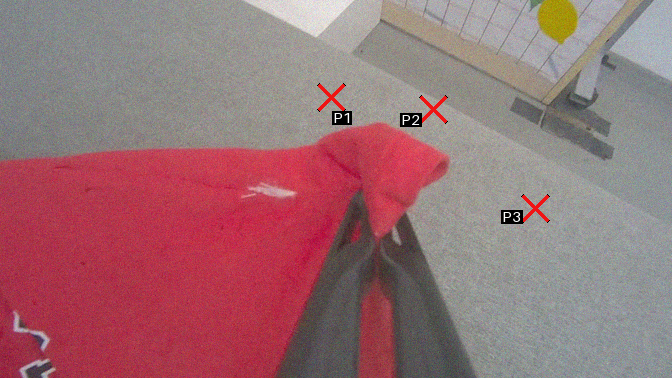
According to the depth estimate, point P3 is 27.6 centimetres from the camera.
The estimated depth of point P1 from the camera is 31.4 centimetres.
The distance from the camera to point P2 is 32.4 centimetres.
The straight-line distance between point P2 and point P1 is 10.2 centimetres.
